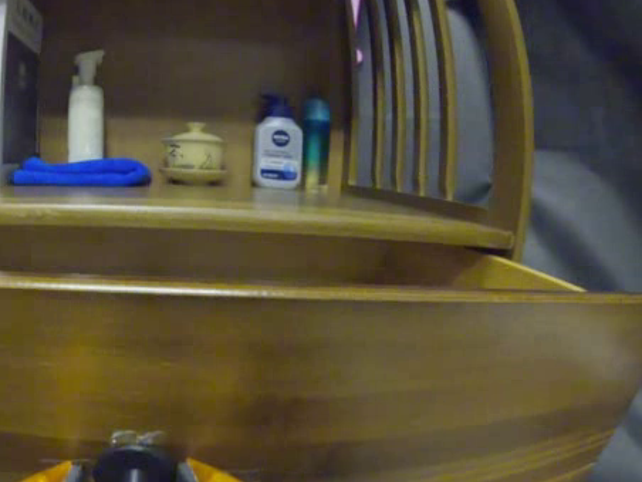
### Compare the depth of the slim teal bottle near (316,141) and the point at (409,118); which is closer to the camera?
the point at (409,118)

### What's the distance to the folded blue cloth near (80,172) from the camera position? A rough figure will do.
42cm

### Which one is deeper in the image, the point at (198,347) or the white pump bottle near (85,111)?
the white pump bottle near (85,111)

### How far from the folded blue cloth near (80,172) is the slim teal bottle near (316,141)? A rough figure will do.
34cm

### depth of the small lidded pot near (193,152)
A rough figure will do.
54cm

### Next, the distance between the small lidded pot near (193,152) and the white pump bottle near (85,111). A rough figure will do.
15cm

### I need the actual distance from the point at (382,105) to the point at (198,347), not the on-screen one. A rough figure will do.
51cm

